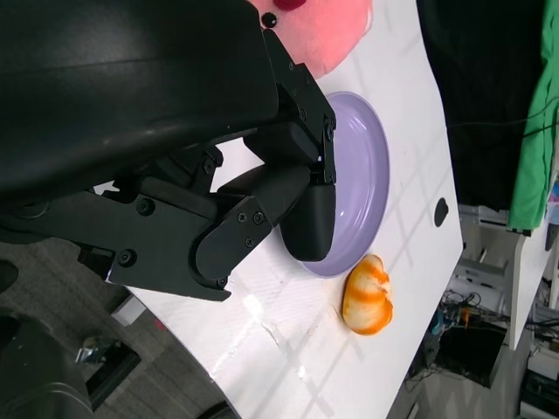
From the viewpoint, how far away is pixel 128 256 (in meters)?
0.086

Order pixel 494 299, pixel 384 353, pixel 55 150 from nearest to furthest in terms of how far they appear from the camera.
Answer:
pixel 55 150 → pixel 384 353 → pixel 494 299

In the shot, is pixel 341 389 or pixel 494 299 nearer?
pixel 341 389

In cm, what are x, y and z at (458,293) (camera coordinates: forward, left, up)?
(279.3, -141.1, -68.5)

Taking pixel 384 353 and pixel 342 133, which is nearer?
pixel 342 133

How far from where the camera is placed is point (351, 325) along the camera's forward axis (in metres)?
0.465

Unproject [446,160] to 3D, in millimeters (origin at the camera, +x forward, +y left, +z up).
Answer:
(680, -320, 97)

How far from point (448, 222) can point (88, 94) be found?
78.4cm

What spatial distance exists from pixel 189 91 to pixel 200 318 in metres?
0.266

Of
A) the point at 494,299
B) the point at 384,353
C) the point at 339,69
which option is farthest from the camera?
the point at 494,299

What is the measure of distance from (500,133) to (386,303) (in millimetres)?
660

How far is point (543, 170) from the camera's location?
2.899 ft

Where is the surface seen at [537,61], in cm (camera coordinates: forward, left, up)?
(77.1, -57.0, 33.3)

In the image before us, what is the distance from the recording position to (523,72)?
78.9 centimetres

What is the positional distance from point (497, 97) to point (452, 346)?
2.576 meters

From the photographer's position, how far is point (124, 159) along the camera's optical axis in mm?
65

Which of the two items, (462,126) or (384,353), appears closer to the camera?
(384,353)

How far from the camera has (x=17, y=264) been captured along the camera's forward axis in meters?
0.759

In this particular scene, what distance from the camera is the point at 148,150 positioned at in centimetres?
6.7

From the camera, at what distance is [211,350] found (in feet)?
1.041

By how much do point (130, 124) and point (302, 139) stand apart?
0.256ft

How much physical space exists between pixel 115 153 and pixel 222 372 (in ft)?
1.046

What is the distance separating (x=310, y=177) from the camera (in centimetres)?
14.8
